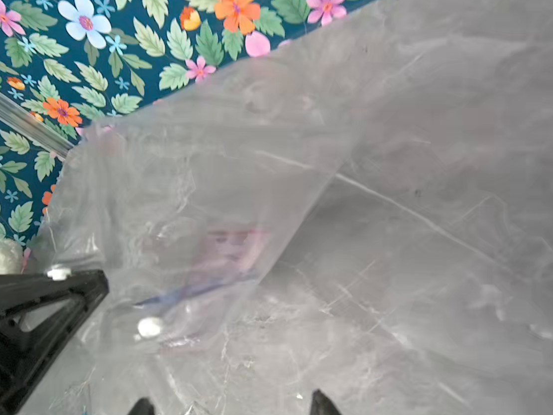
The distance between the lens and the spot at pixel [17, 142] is 0.75 meters.
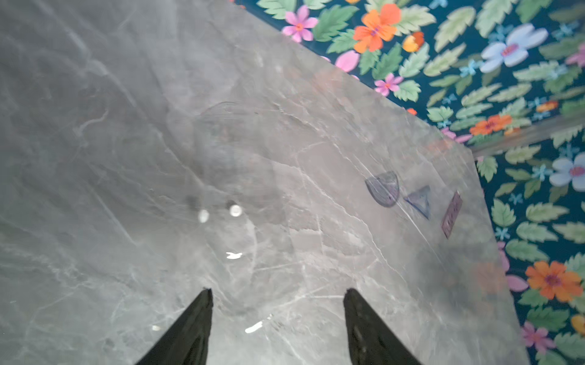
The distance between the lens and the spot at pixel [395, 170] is 0.41 meters.
